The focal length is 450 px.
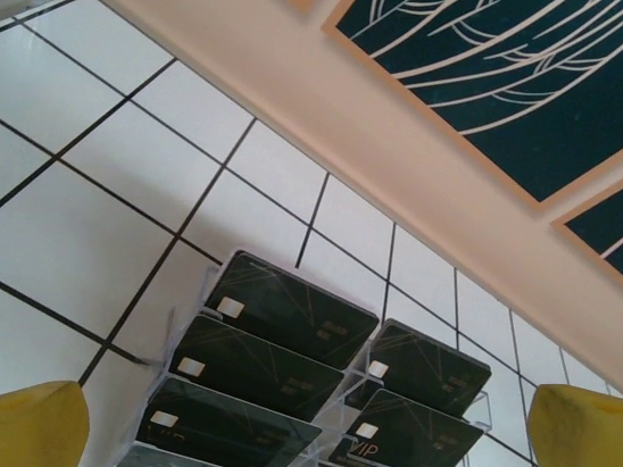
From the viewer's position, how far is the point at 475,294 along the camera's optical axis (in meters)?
0.554

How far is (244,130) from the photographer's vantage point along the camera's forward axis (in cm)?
46.3

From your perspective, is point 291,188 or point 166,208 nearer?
point 166,208

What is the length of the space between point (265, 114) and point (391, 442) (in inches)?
14.52

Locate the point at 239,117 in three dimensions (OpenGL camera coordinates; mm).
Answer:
(-75, 120, -468)

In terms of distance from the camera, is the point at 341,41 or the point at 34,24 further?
the point at 341,41

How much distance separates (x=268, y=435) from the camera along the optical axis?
22.7cm

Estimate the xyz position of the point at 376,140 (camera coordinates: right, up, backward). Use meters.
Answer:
(0.075, 0.107, -0.521)

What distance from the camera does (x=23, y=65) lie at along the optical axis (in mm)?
340

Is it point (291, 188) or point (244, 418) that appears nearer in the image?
point (244, 418)

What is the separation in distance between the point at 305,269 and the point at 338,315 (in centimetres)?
16.9

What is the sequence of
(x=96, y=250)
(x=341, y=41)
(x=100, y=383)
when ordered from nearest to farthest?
(x=100, y=383)
(x=96, y=250)
(x=341, y=41)

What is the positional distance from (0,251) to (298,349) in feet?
0.599

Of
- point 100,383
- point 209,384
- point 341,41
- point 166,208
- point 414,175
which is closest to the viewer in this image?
point 209,384

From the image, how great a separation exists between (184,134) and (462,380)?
30.3 centimetres

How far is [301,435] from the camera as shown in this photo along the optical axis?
23.4cm

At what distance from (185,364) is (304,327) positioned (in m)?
0.060

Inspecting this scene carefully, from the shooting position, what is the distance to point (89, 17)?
1.368ft

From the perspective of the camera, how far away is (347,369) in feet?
0.795

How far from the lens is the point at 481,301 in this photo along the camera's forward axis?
0.553 metres

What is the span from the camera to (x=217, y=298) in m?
0.213

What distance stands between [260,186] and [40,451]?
1.180 feet

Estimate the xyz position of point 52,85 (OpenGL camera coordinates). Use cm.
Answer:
(-20.2, 11.6, -34.6)
